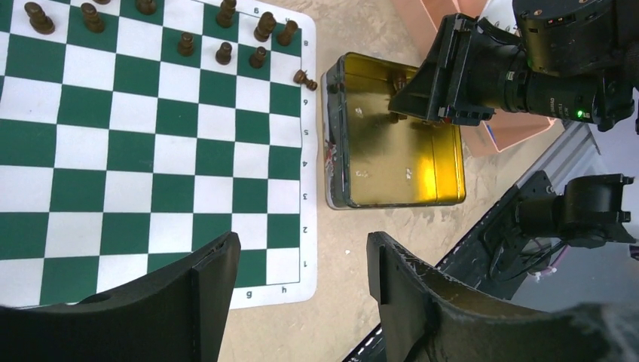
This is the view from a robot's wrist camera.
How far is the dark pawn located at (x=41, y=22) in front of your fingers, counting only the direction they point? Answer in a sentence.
Ignoring sideways offset, the dark pawn located at (x=41, y=22) is ahead of the fingertips along the gripper's pointing direction by 19.8 cm.

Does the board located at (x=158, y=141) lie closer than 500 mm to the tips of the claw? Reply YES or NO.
YES

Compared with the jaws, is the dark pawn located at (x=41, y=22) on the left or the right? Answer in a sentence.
The side of the gripper that the dark pawn located at (x=41, y=22) is on is the left.

